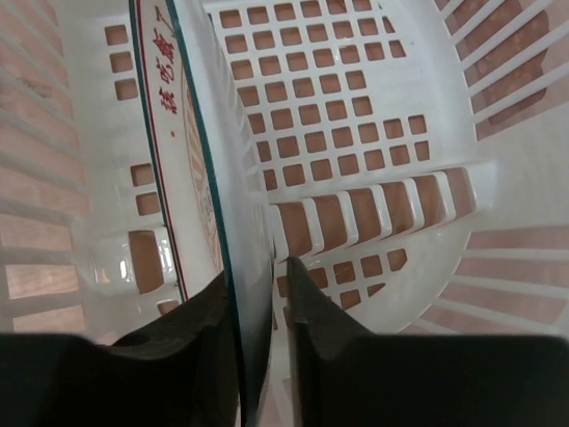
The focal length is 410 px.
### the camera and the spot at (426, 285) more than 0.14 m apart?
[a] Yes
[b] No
a

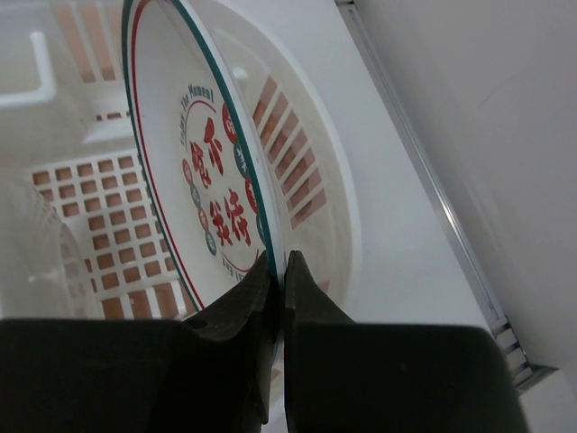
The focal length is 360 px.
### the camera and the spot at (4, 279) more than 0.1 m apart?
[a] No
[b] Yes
b

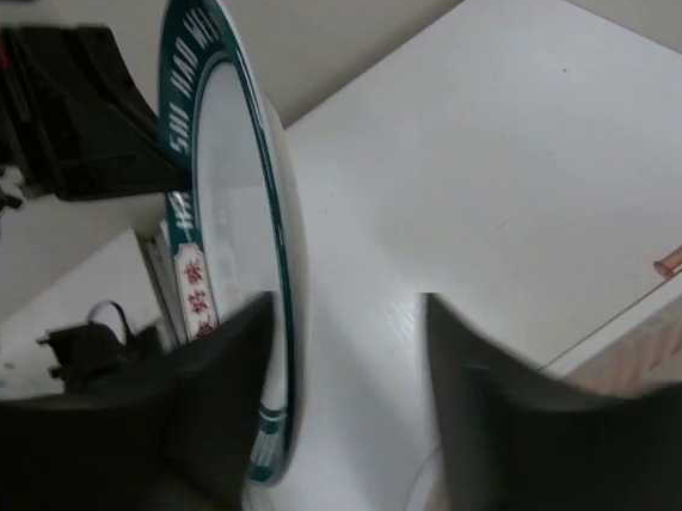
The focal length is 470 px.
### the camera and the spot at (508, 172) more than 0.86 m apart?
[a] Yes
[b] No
b

